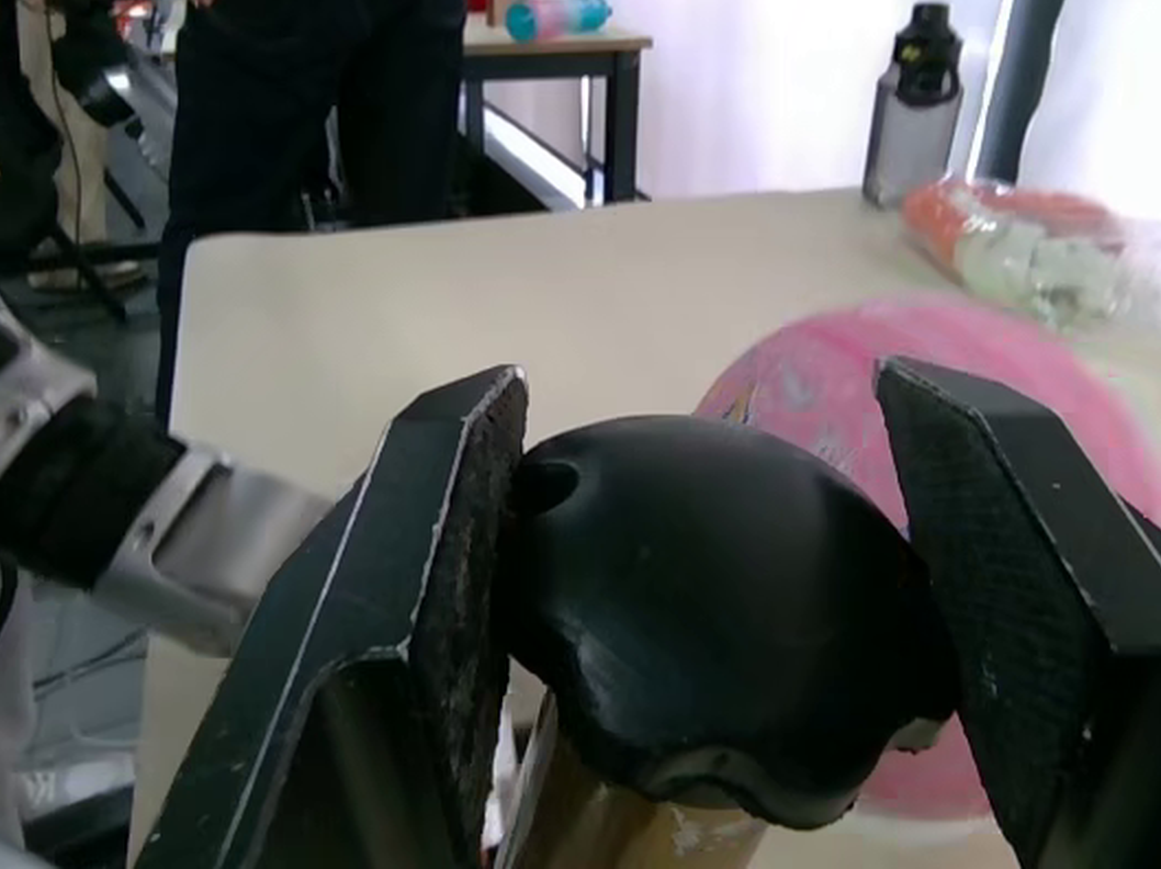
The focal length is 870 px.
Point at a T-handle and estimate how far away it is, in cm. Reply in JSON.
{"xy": [714, 615], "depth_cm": 7.0}
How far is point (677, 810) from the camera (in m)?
0.076
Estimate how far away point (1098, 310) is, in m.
0.615
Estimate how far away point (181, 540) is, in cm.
28.3
